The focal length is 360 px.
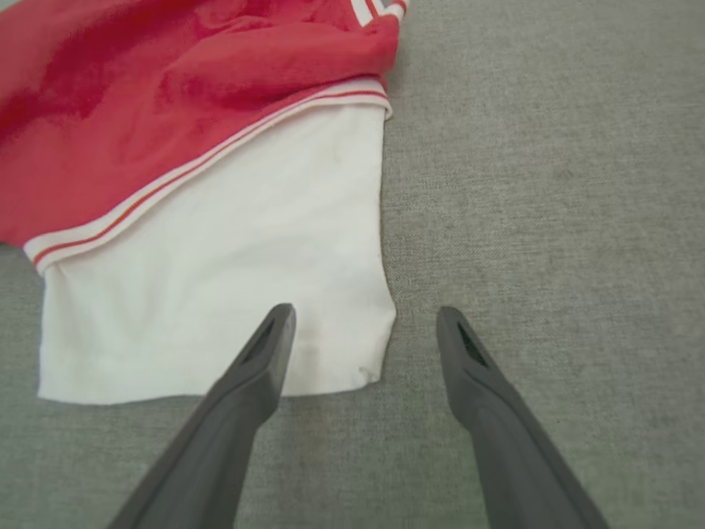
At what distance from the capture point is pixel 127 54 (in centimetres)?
19.1

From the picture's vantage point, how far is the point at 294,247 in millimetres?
130

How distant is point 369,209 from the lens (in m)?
0.14

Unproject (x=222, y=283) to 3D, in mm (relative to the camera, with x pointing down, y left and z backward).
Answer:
(7, 46, -130)

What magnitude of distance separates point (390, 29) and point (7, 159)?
0.662 ft

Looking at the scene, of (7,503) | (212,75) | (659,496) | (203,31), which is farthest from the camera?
(203,31)

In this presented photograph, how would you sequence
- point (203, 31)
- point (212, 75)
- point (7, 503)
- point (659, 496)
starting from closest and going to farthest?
point (659, 496) < point (7, 503) < point (212, 75) < point (203, 31)

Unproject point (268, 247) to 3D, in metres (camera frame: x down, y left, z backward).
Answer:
(-0.006, 0.030, -0.131)

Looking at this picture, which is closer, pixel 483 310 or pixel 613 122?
pixel 483 310

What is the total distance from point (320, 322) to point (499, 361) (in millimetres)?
57

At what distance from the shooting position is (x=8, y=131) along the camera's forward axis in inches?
7.26

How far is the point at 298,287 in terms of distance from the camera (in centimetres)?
12.6

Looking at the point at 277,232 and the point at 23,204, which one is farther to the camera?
the point at 23,204

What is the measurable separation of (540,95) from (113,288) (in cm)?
18.7

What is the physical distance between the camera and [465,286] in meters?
0.12

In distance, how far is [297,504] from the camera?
0.10m

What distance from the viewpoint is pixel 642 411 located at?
0.317ft

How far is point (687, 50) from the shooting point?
153 millimetres

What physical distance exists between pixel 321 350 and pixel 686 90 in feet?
0.59

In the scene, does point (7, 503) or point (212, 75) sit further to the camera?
point (212, 75)

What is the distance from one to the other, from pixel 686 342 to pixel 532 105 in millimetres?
104

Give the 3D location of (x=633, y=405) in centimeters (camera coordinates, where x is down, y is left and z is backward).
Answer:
(4.0, -7.9, -9.7)

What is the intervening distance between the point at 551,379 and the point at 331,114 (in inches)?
5.06
